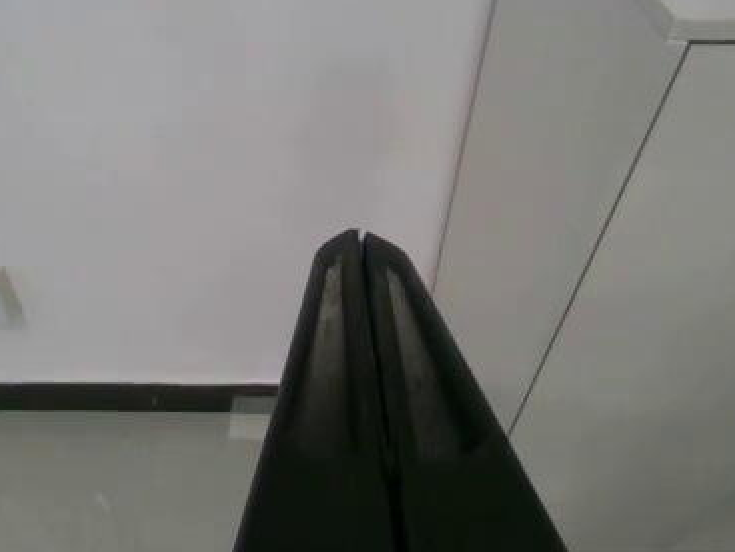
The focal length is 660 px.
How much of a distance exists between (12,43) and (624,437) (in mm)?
651

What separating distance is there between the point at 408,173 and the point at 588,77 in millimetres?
330

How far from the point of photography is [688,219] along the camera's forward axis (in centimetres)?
38.3

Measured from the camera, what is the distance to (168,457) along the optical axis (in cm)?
97.1

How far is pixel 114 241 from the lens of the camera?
762 millimetres

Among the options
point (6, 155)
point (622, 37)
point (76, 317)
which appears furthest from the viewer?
point (76, 317)

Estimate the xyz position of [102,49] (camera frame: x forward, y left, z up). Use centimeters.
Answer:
(59.4, 24.8, 21.2)

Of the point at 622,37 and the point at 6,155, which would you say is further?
the point at 6,155

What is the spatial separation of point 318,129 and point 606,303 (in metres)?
0.356

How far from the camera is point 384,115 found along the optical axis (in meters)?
0.667

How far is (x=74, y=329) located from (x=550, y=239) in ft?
2.218

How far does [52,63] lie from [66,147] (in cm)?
9.6

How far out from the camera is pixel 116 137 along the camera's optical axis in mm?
661

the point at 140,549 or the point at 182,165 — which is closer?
the point at 182,165

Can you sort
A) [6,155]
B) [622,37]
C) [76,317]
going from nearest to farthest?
[622,37]
[6,155]
[76,317]

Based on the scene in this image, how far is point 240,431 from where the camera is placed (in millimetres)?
1008

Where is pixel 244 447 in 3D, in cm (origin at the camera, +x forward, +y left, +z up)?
(98.6, 19.0, -26.0)

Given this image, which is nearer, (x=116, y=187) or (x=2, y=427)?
(x=116, y=187)

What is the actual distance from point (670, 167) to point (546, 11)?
0.564ft

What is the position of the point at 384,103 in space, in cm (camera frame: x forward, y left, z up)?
(65.7, -1.4, 17.1)

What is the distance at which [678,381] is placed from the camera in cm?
51.6

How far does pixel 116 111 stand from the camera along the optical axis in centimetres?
64.0

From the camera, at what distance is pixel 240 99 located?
642mm
